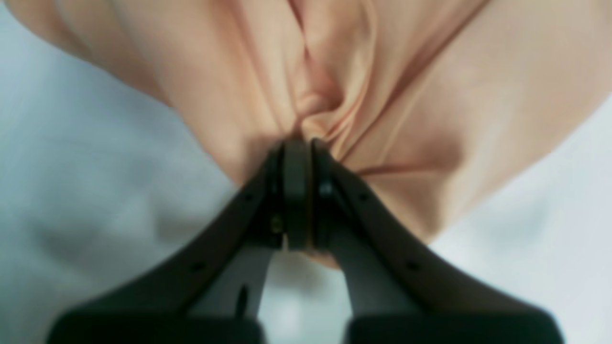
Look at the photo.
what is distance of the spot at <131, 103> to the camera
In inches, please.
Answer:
about 5.3 in
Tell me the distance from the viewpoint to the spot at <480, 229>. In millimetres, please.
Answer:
about 154 mm
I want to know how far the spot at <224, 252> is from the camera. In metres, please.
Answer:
about 0.062 m
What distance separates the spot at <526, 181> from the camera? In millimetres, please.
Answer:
about 152 mm
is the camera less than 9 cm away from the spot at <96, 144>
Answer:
nope
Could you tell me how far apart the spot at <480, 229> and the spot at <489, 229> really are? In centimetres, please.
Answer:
about 0.5 cm
